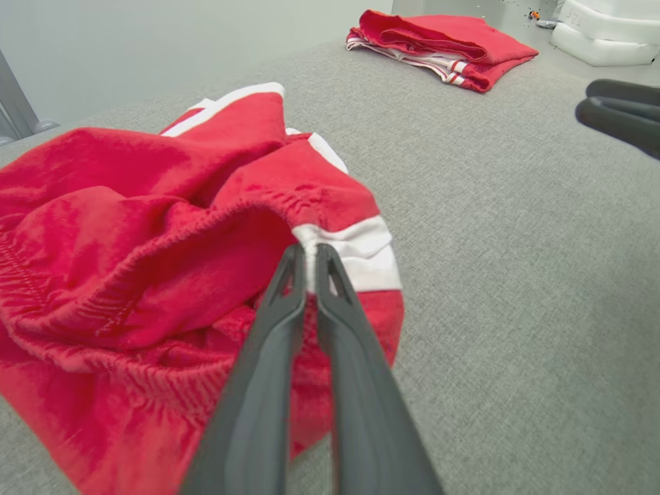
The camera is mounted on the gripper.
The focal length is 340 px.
- What distance is the folded garment at (444,44) from the camera at?
- 36.1 centimeters.
- What distance is point (614,180) from the camera at?
- 28.4 centimeters.
- What distance is point (548,36) from the camera at?
- 171.6 centimeters.
- What distance is point (608,284) from the camera at?
- 21.3 centimeters.
- What distance is point (64,205) from the camera at?
- 13.3 centimeters.
- What distance is point (409,131) from the camera at?
- 28.5 centimeters.
- Depth order question: does point (581,47) come after point (568,150) going away from the camera?
- Yes.
